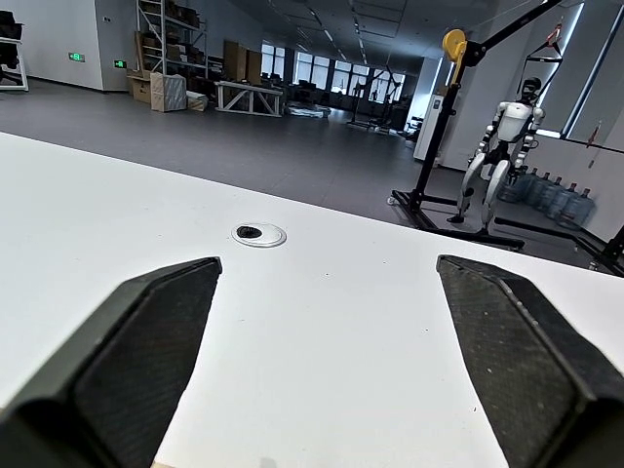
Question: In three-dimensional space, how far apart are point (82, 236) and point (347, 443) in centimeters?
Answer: 28.5

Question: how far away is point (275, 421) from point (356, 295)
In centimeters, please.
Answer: 13.0

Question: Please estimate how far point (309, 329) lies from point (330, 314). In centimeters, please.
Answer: 2.5

